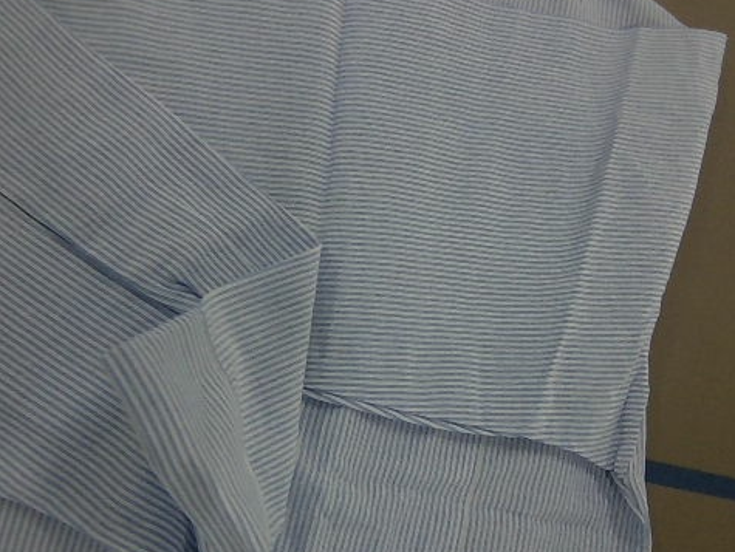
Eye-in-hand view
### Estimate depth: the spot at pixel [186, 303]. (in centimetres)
About 26.5 cm from the camera.

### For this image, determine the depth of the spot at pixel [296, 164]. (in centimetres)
The camera is 29.5 cm from the spot at pixel [296, 164].

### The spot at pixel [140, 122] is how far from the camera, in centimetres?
Its depth is about 27.7 cm.

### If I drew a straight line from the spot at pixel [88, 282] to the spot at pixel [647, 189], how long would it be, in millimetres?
I'd say 249 mm.

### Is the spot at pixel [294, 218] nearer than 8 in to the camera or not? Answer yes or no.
No.

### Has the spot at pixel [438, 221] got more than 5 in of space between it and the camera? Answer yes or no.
Yes.

